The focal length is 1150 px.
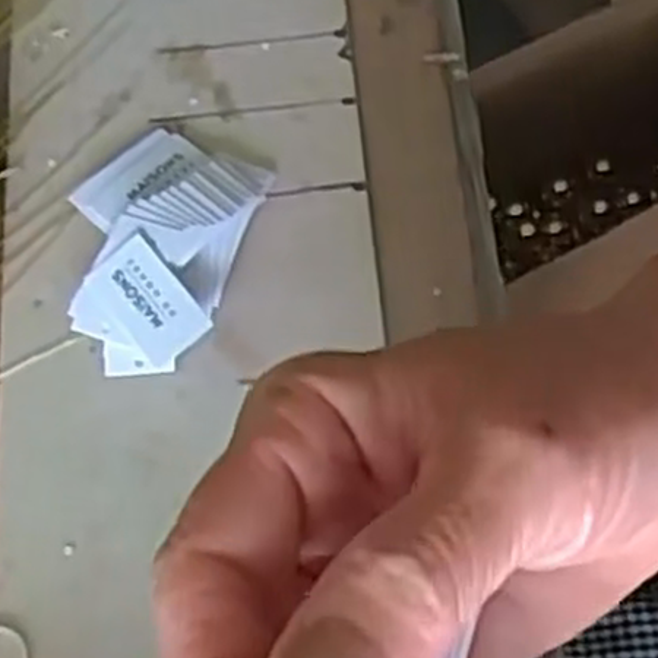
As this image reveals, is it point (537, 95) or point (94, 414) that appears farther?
point (537, 95)

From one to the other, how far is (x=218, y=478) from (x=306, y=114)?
0.660 feet

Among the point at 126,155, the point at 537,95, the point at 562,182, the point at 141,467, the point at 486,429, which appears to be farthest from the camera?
the point at 562,182

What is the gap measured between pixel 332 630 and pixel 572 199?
0.909 m

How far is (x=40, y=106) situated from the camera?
37.5 centimetres

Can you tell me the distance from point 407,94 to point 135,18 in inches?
3.80

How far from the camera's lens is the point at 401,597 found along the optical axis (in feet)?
0.539

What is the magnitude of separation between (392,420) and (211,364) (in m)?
0.144

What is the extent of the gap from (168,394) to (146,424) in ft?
0.035

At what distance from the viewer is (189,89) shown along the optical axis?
374 millimetres

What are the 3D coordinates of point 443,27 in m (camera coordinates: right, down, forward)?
(0.038, -0.101, 0.378)

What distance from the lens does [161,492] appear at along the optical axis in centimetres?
32.0

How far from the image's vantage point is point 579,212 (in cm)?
103.2

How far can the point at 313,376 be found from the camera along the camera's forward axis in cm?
19.8

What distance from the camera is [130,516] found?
1.040 feet

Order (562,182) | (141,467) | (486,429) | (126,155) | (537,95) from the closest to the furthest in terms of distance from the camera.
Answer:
(486,429) → (141,467) → (126,155) → (537,95) → (562,182)

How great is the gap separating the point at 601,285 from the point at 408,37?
1.412 feet

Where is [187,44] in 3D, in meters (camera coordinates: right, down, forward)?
(-0.047, -0.095, 0.381)

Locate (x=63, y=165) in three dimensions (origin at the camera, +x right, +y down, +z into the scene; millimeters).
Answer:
(-85, -52, 365)

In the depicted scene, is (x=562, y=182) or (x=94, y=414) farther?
(x=562, y=182)

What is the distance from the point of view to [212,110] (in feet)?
1.215

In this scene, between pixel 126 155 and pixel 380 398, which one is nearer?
pixel 380 398

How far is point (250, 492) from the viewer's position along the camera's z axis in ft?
0.608
